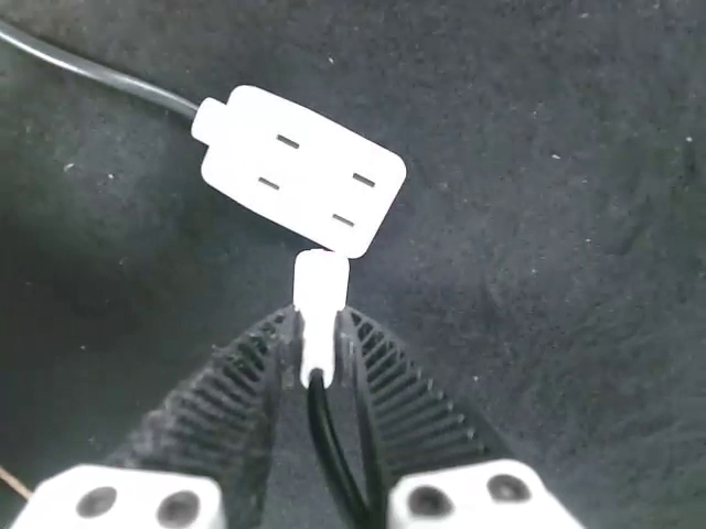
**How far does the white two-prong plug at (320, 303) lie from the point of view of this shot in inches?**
5.2 inches

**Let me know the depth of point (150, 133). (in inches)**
5.6 inches

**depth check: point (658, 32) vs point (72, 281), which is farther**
point (72, 281)

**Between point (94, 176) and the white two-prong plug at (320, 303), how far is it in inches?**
3.1 inches

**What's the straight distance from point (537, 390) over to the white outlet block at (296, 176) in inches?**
4.2 inches

